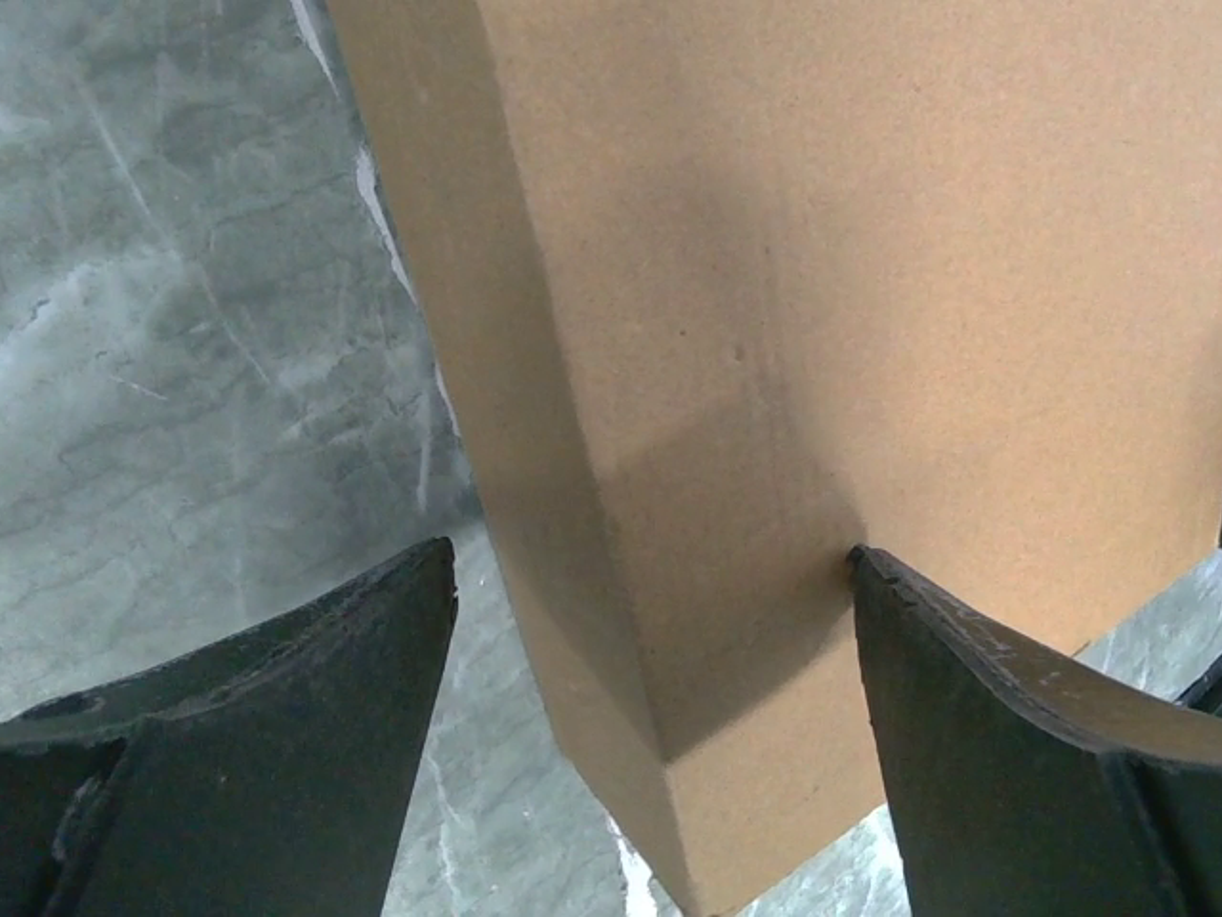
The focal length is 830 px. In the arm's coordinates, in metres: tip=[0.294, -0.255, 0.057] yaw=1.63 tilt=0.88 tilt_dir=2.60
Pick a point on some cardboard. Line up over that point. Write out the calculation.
Cardboard: at (831, 243)
Going straight down, the gripper lands at: (651, 560)
Gap right in the image ≈ 0.018 m
Gap up in the image ≈ 0.055 m
Image right, in the arm's axes = (cos(yaw), sin(yaw)) = (cos(1.63), sin(1.63)) = (-0.059, 0.998)
Image up, in the arm's axes = (-sin(yaw), cos(yaw)) = (-0.998, -0.059)
Move = gap right × image right + gap up × image up = 0.018 × (-0.059, 0.998) + 0.055 × (-0.998, -0.059) = (-0.056, 0.015) m
New position = tip + move = (0.294, -0.255) + (-0.056, 0.015) = (0.238, -0.240) m
Length of the move = √((-0.056)² + 0.015²) = 0.058 m
Lined up before the move (within 0.02 m)? 0.058 ≥ 0.02, so no
